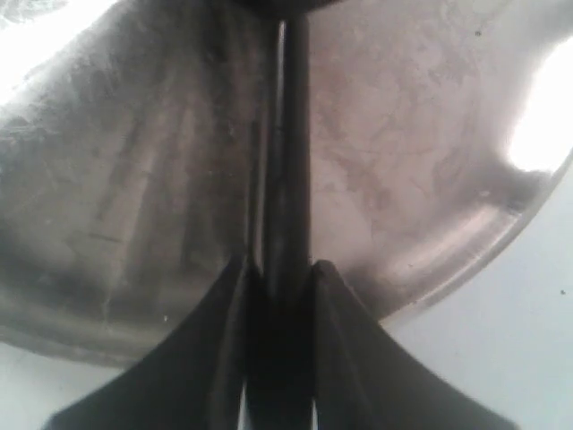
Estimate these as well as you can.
[request] Distance of the point at (502, 65) from the lens?
A. 7.2 cm
B. 14.5 cm
[reply] B
[request] Where along the depth axis is the point at (38, 63), counting from the camera?
A. 8.3 cm
B. 5.7 cm
C. 12.1 cm
[reply] C
[request] In this picture, how far from the camera is the point at (168, 278)?
A. 6.2 cm
B. 12.6 cm
[reply] B
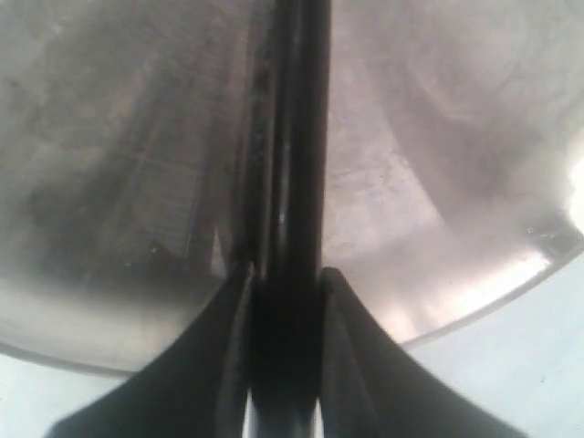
[request] Distance of the knife at (297, 137) from the lens?
A. 21.4 cm
B. 41.5 cm
C. 11.0 cm
[reply] C
[request] Where along the depth axis is the plate at (439, 137), counting from the camera?
A. 12.4 cm
B. 6.0 cm
C. 2.9 cm
[reply] A
[request] In this picture, how far from the camera is the point at (39, 20)?
A. 9.7 cm
B. 33.6 cm
C. 62.5 cm
D. 18.1 cm
[reply] A
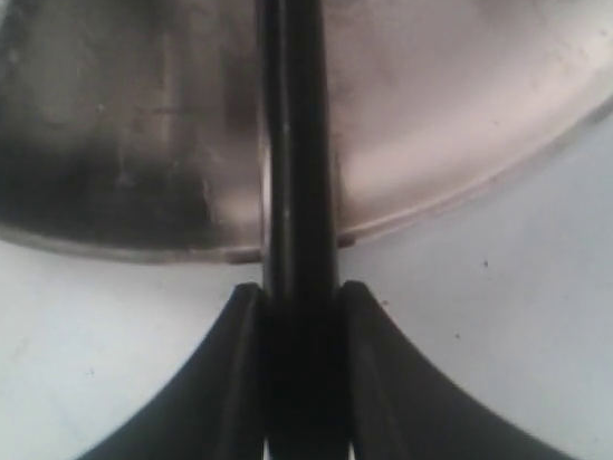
[request] Distance of the slim dark knife at (294, 128) from the lens?
A. 11.6 cm
B. 7.5 cm
[reply] A
[request] Where along the depth axis is the point at (406, 11), counting from the camera?
A. 12.6 cm
B. 6.0 cm
[reply] A
[request] In this picture, how far from the camera is the point at (479, 304)?
A. 22.3 cm
B. 14.0 cm
[reply] B
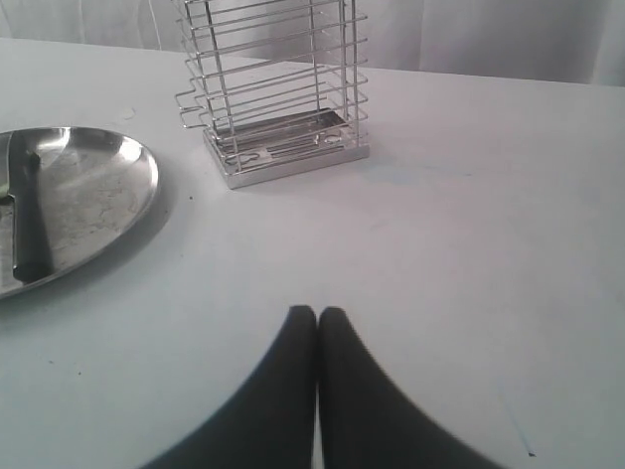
[request] Distance of the holder at (275, 85) from the lens?
A. 67.2 cm
B. 281.9 cm
C. 137.7 cm
[reply] A
[request] Where along the depth axis is the knife handle at (28, 220), counting from the camera?
A. 40.5 cm
B. 26.4 cm
C. 17.1 cm
[reply] A
[request] In this picture, how far from the camera is the point at (383, 31)?
A. 159.4 cm
B. 73.7 cm
C. 50.1 cm
D. 108.4 cm
[reply] B
